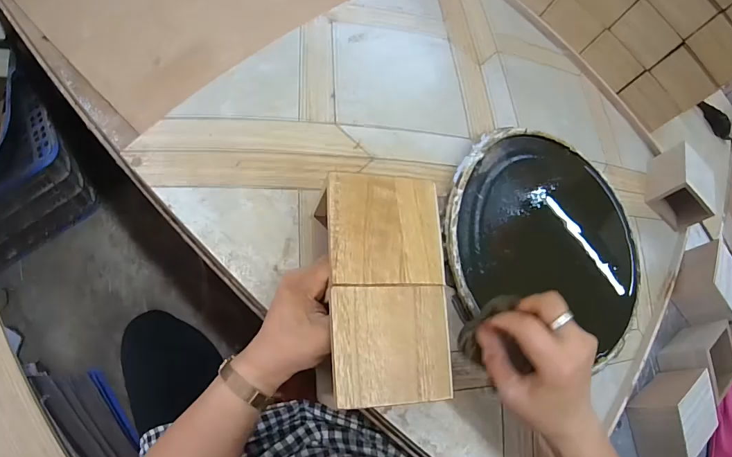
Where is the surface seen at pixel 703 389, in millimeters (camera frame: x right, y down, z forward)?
(420, 189, 375)

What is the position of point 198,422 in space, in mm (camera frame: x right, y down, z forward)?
(-129, 149, 287)

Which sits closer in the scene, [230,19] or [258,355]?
[258,355]

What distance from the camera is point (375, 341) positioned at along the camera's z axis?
29.3cm

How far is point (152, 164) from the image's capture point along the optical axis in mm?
379

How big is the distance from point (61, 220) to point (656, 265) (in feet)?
4.32

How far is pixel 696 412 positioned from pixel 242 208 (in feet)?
1.86

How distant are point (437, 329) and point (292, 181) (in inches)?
7.85

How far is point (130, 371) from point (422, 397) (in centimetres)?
43.9

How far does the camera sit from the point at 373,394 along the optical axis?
0.917 ft

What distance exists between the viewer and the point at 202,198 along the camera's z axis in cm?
38.0

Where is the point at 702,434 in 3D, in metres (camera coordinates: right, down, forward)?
(0.421, 0.242, 0.355)

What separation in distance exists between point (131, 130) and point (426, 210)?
316 millimetres

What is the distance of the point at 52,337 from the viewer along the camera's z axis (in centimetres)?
85.6

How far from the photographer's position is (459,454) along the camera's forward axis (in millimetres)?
365

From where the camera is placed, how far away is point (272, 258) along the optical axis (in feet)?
1.25

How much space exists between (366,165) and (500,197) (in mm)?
152

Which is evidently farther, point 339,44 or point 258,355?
point 339,44

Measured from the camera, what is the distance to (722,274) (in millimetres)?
448

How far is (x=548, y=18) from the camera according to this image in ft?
1.92
